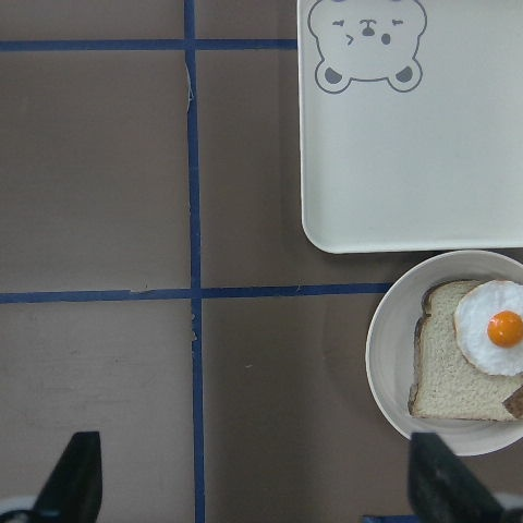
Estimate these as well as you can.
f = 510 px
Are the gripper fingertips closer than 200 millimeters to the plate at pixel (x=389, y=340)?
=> no
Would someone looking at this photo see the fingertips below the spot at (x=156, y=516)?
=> no
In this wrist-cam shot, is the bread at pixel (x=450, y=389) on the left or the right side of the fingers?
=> right
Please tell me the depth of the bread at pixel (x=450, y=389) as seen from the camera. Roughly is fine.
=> 487 millimeters
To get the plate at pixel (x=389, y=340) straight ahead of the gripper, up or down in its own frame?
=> down
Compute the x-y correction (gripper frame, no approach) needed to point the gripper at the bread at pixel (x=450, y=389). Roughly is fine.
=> 215 millimeters right, 100 millimeters down
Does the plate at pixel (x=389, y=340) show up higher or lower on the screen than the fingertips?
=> higher
